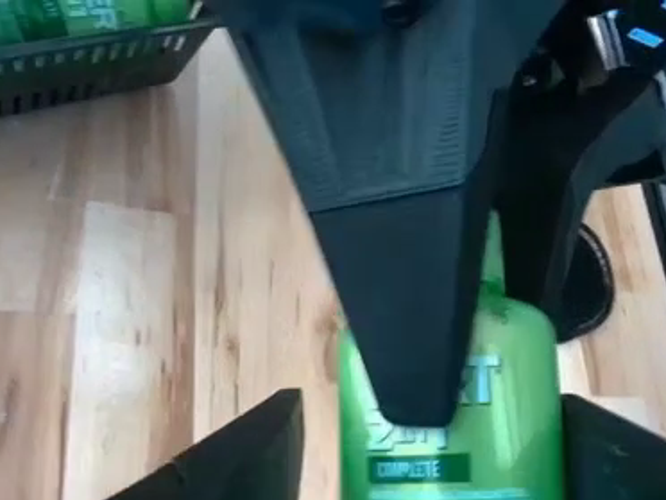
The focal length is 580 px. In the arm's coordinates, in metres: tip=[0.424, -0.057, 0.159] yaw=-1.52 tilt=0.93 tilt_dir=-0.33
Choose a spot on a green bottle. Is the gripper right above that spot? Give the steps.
Green bottle: pixel (453, 468)
Going straight down, the gripper lands at: (429, 429)
Gap right in the picture ≈ -0.005 m, ignoring height (the point only appears right of the landing spot because of the viewpoint)
Gap up in the picture ≈ -0.012 m
Picture right, in the arm's axes = (cos(yaw), sin(yaw)) = (cos(-1.52), sin(-1.52)) = (0.051, -0.999)
Picture up, in the arm's axes = (-sin(yaw), cos(yaw)) = (0.999, 0.051)
Move = gap right * picture right + gap up * picture up = -0.005 * (0.051, -0.999) + (-0.012) * (0.999, 0.051) = (-0.012, 0.004) m
New position = tip + move = (0.424, -0.057) + (-0.012, 0.004) = (0.412, -0.053) m
Length of the move = sqrt((-0.012)^2 + 0.004^2) = 0.013 m
Lined up (within 0.02 m)? 0.013 < 0.02, so yes
